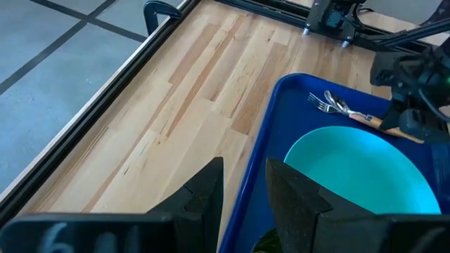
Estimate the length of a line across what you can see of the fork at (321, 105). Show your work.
Physical span ≈ 6.2 cm
Edges: (308, 97), (333, 112)
Span in pixels = √((333 − 308)² + (112 − 97)²) = 29 px
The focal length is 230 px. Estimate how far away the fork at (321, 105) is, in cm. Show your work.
Depth = focal length × physical span / span in pixels = 230 × 6.2 / 29 = 49.2 cm
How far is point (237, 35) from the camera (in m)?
0.59
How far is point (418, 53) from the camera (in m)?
0.59
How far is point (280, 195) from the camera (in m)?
0.09
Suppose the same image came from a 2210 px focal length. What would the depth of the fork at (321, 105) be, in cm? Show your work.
Depth = focal length × physical span / span in pixels = 2210 × 6.2 / 29 = 472.5 cm
